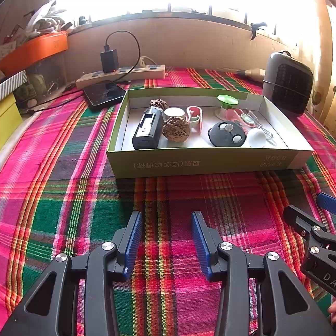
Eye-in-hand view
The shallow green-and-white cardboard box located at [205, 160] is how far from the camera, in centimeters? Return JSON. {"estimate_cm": 14.0}
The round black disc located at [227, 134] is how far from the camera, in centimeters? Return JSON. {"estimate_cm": 17.3}
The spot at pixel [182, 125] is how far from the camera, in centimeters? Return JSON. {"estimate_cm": 17.1}
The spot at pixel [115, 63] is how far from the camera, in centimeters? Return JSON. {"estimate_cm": 36.1}
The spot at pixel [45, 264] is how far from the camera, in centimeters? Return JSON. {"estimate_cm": 8.9}
